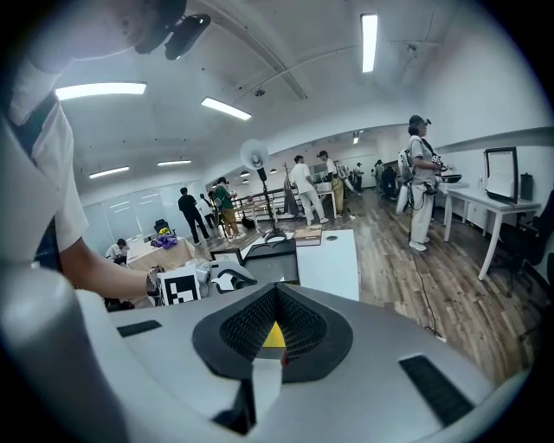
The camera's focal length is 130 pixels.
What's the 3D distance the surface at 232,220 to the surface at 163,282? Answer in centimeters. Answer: ~340.1 cm.
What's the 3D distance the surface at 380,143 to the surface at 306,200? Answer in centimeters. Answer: ~516.4 cm.
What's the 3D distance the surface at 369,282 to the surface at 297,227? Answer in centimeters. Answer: ~229.0 cm.
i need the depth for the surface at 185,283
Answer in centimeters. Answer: ~18.1 cm.
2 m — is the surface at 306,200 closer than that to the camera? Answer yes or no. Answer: No.
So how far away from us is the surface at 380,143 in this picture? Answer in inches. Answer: ~174.2 in.
